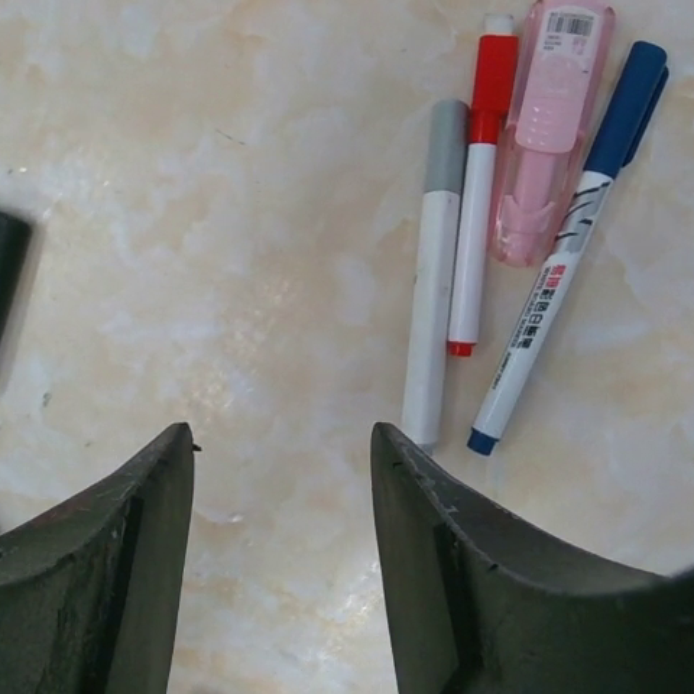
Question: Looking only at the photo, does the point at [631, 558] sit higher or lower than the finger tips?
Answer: Lower

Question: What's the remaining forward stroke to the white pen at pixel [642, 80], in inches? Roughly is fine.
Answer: 4 in

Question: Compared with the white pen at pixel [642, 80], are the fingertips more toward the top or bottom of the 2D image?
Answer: Bottom

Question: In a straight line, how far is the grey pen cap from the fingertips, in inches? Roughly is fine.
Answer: 5 in

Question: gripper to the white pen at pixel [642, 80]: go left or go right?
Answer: Right

